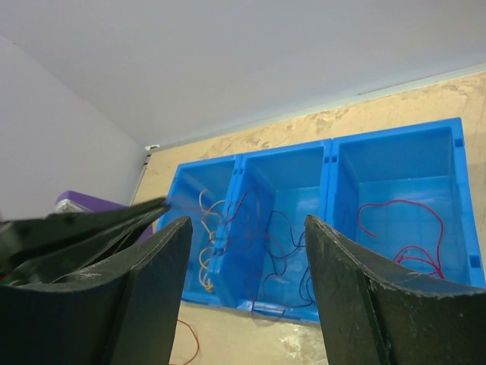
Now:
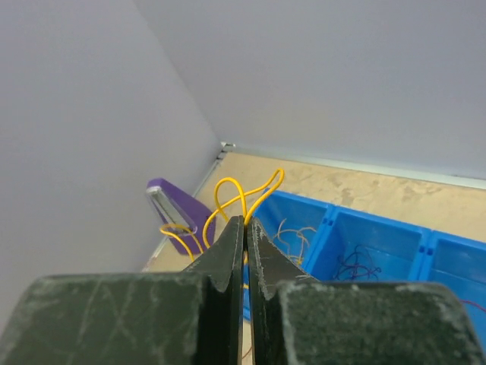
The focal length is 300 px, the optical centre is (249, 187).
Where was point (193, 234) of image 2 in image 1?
hidden
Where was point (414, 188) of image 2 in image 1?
[325, 118]
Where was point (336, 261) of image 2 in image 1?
[265, 212]
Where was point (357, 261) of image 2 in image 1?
[288, 205]
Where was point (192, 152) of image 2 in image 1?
[114, 164]
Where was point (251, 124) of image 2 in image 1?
[161, 115]
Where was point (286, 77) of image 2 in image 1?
[166, 51]
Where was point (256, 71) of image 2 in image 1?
[136, 55]
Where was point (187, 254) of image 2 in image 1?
hidden
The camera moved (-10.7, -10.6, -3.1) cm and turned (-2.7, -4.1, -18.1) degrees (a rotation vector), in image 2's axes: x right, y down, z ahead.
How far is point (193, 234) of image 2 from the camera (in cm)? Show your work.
Same point in image 1: hidden, so can't triangulate
Estimated depth: about 68.1 cm
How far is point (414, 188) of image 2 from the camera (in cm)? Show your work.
Same point in image 1: (325, 118)
Lens distortion: small
With the camera's turn undone = (325, 118) rotated by (2.7, 4.1, 18.1) degrees = (370, 133)
Disparity in y = 133 - 188 = -55 px
Pixels from centre = 133 - 187 = -54 px
Depth = (focal length * move down - pixels from centre * move ahead) / disparity = (300 * (-10.6) - (-54) * (-3.1)) / (-55) = (-3180 - 167.4) / (-55) = -3347.4 / (-55) = 60.9 cm
